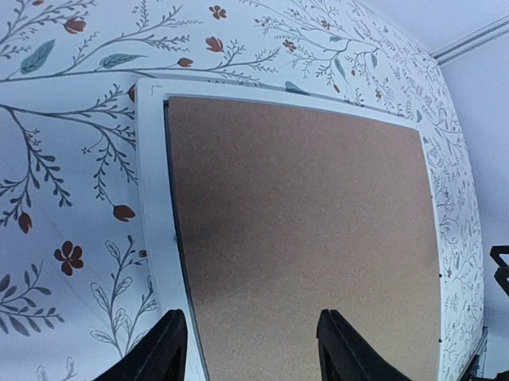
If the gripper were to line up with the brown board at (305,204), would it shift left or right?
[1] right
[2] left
1

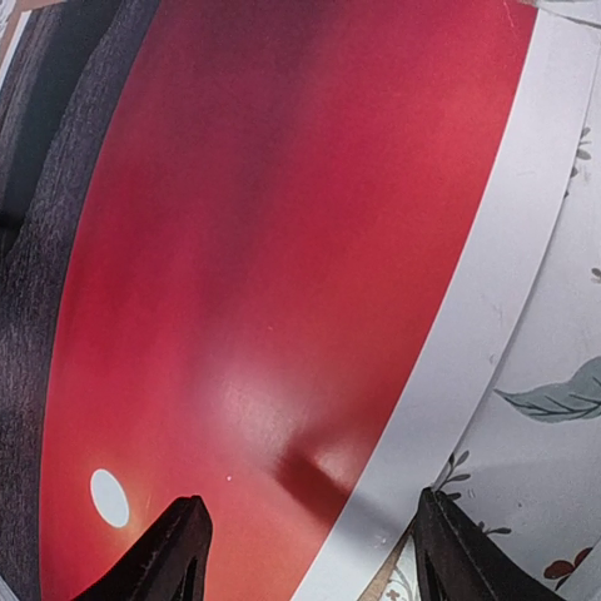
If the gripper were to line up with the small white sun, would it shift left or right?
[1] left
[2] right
1

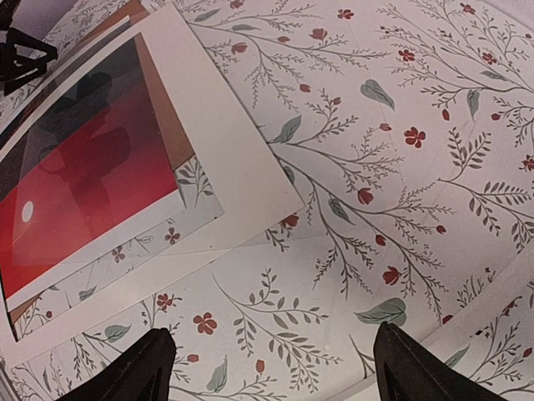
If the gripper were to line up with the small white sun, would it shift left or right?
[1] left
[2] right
1

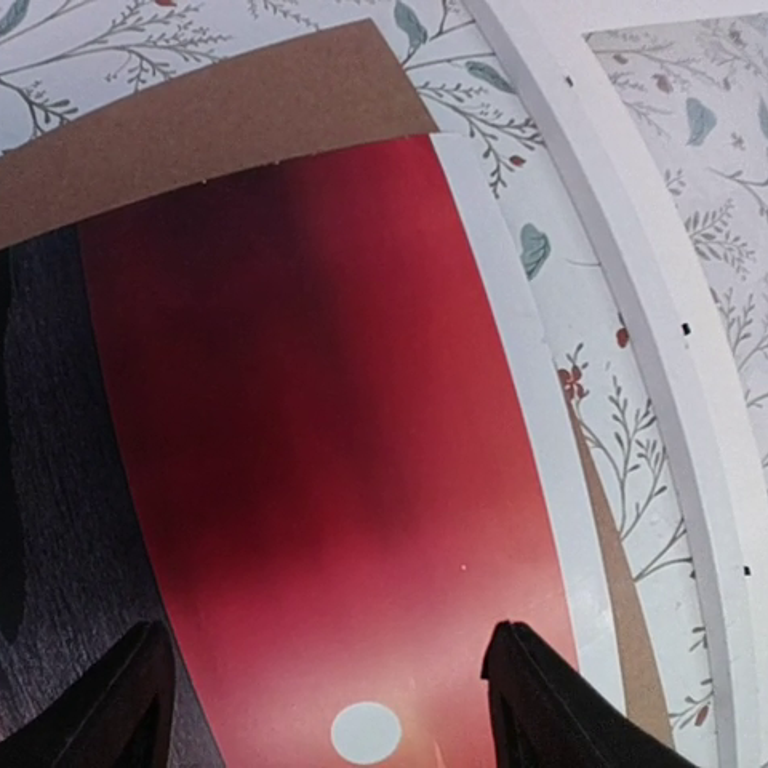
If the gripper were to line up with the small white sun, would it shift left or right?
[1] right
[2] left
1

